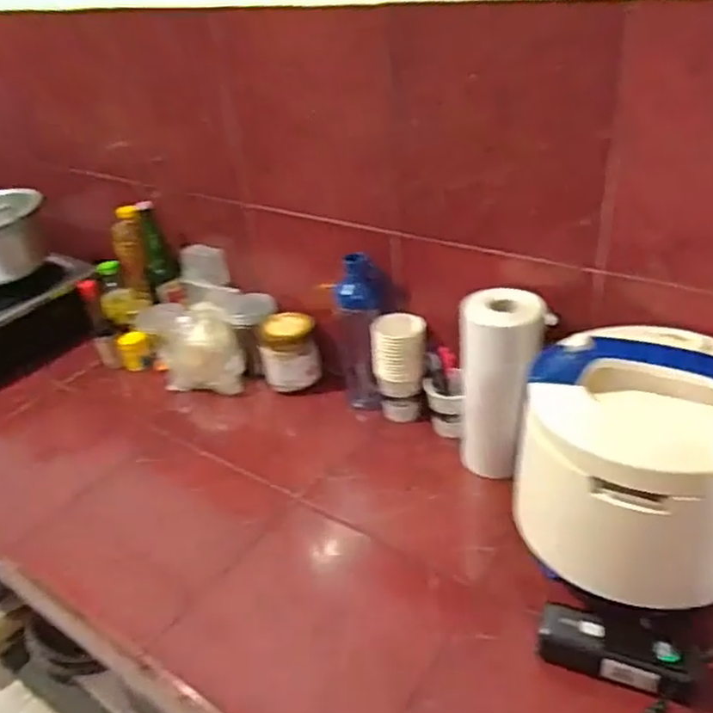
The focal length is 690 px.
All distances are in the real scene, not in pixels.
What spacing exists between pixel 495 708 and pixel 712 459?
0.329 m

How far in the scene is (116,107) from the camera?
1.273m

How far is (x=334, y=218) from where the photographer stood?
1.065 meters

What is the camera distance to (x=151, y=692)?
79.4 centimetres

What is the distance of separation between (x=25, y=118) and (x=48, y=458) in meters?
0.961

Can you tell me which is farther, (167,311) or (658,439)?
(167,311)

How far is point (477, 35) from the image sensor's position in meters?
0.800

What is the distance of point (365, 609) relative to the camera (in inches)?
32.53

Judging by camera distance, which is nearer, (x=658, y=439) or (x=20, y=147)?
(x=658, y=439)

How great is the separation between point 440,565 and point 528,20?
0.647 m

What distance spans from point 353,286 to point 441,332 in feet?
0.491

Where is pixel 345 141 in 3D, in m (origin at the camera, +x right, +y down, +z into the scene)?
(-0.016, -0.308, 0.998)

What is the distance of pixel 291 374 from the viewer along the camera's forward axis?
3.819ft

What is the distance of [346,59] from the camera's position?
3.032 feet

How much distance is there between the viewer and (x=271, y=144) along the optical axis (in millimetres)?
1088

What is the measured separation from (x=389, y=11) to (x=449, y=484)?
636mm

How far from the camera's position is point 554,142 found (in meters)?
0.806

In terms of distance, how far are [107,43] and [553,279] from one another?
0.859m

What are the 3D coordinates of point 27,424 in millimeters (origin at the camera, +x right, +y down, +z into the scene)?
(-603, 124, 1236)

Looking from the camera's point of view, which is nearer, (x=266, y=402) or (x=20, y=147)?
(x=266, y=402)

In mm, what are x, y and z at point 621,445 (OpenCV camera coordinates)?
(269, 90, 699)

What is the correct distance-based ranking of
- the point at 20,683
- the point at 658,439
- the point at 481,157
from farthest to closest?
the point at 20,683 → the point at 481,157 → the point at 658,439

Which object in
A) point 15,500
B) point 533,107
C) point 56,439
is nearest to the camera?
point 533,107
